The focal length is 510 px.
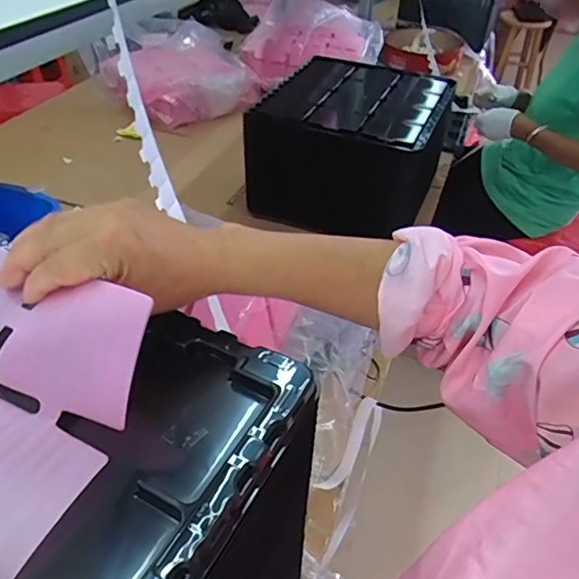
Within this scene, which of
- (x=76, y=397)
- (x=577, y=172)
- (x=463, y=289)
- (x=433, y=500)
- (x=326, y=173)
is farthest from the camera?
(x=433, y=500)

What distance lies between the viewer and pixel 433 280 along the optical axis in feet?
1.05

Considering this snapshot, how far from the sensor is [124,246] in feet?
0.89

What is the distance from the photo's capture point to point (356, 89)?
1196 mm

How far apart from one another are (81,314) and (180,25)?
1.53 meters

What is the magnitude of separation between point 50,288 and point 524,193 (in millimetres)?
1318

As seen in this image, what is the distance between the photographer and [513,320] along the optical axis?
303 mm

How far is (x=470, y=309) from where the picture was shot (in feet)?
1.07

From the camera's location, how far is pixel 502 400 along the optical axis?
0.31 metres

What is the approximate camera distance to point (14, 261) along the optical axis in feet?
0.99

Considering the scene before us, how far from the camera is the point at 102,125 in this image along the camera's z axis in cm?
138.6

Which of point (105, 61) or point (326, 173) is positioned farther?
point (105, 61)

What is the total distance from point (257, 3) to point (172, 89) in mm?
824

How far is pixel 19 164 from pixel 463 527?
1327 millimetres

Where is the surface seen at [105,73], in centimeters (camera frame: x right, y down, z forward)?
(-53.3, -62.4, 147.6)

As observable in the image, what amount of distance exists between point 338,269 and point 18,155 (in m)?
1.23

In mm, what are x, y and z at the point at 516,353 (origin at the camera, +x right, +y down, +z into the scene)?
(129, 36, 291)

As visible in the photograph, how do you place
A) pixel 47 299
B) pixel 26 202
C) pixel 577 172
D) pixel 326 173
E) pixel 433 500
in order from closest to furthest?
pixel 47 299
pixel 26 202
pixel 326 173
pixel 577 172
pixel 433 500

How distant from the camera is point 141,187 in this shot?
1.27 m

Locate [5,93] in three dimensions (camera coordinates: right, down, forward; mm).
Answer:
(-1228, -848, 2211)

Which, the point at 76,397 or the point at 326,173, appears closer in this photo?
the point at 76,397

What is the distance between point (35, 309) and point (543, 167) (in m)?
1.32

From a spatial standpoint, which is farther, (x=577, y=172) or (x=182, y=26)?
(x=182, y=26)
